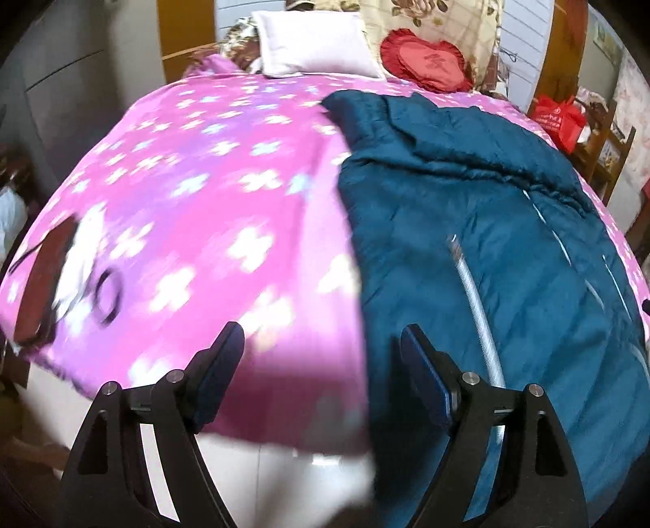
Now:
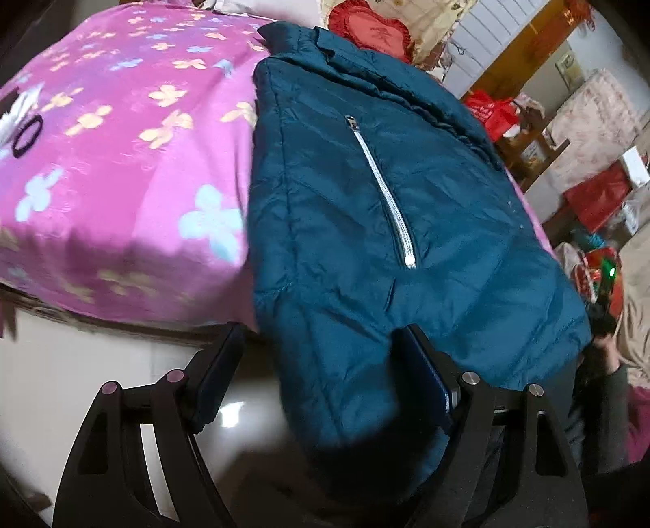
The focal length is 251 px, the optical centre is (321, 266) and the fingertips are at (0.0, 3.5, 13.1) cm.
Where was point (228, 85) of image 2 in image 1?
[315, 218]
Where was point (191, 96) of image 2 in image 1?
[279, 250]
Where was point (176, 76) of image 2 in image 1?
[251, 205]
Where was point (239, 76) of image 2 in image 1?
[321, 195]
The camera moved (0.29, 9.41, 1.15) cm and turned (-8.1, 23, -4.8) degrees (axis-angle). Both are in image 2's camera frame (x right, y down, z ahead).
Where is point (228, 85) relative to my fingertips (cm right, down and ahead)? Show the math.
In image 1: (315, 218)
Lens distortion: too large to triangulate
Estimated depth ≈ 17.9 cm
Right of the camera ≈ -8.7 cm
Down from the camera ≈ -17.0 cm
From the fingertips = (right, down, depth) - fingertips = (-8.7, -17.0, 17.9) - (0.0, 3.5, 13.1) = (-8.7, -20.5, 4.8) cm
If I closed now, would that point be between the fingertips? no
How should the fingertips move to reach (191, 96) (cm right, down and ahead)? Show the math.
In image 1: (279, 250)
Lens distortion: too large to triangulate
Estimated depth ≈ 14.9 cm
Right of the camera ≈ -10.6 cm
Down from the camera ≈ -13.9 cm
From the fingertips = (right, down, depth) - fingertips = (-10.6, -13.9, 14.9) - (0.0, 3.5, 13.1) = (-10.6, -17.4, 1.8) cm
If I closed now, would that point be between the fingertips? no
